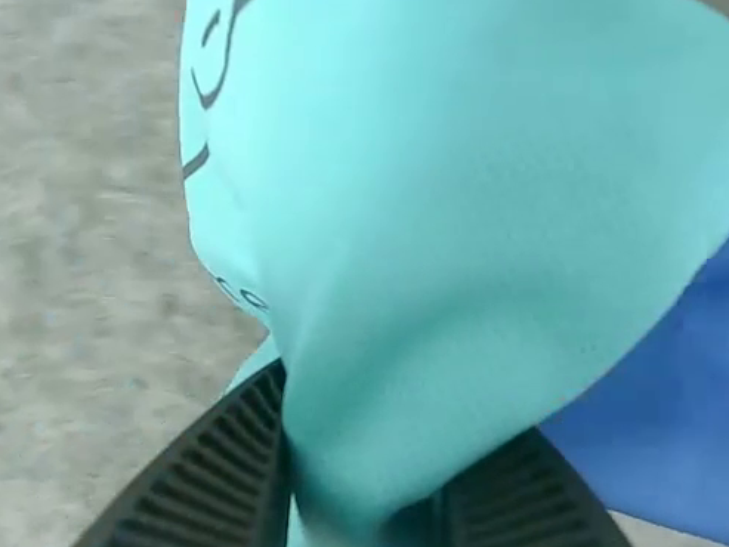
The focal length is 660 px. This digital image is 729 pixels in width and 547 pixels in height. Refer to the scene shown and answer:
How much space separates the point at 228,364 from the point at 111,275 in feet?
0.196

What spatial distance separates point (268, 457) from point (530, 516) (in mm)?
39

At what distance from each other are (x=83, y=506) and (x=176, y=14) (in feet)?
0.675

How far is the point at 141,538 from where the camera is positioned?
84mm

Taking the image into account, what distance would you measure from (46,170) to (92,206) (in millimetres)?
23

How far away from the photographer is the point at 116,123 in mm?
279

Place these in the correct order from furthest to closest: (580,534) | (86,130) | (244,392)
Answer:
(86,130) → (244,392) → (580,534)

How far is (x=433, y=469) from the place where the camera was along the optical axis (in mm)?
97

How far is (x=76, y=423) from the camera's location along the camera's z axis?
0.286 m

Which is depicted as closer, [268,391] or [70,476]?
[268,391]

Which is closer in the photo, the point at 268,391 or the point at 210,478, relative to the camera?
the point at 210,478

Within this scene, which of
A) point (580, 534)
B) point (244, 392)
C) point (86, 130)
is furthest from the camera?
point (86, 130)

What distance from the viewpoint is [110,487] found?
0.945 feet

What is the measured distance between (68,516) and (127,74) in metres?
0.183

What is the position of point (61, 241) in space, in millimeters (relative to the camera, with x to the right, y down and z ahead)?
(-123, -13, 282)

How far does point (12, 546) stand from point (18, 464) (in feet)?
0.113

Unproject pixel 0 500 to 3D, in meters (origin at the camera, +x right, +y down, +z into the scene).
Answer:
(-0.149, 0.093, 0.288)

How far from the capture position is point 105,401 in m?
0.286

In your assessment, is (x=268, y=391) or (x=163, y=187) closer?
(x=268, y=391)

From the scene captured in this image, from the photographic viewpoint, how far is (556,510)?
3.47 inches

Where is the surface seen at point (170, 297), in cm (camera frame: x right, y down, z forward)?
(-8.0, 1.0, 28.3)

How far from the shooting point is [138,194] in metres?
0.281

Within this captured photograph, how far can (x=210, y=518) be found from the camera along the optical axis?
3.50 inches
